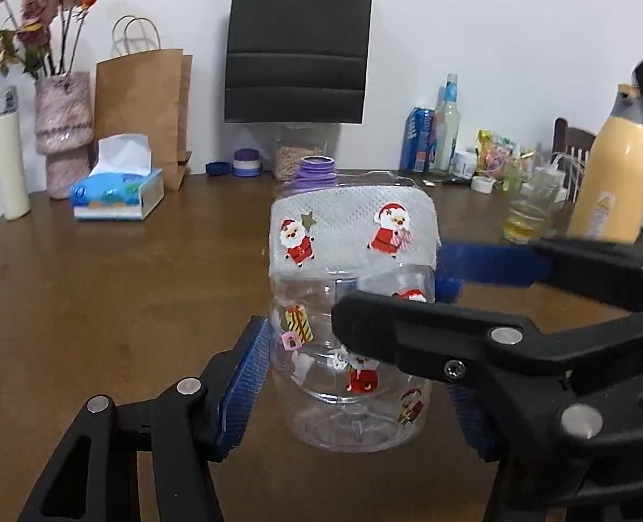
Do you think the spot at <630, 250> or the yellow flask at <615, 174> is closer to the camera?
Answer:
The spot at <630, 250>.
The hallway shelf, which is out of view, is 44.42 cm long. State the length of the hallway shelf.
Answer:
44.42 cm
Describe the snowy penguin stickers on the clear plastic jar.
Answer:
No penguins seen; they include Santa figures.
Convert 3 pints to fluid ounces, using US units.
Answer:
Three US pints equal 48 US fluid ounces.
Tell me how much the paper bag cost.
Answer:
Can't tell from the photo.
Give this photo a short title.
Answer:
Gripper Reaching for a Festive Jar
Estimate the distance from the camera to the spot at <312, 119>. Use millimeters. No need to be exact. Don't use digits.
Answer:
Five hundred fifty-one millimetres.
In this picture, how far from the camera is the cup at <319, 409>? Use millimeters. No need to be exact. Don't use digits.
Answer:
One hundred fourteen millimetres.
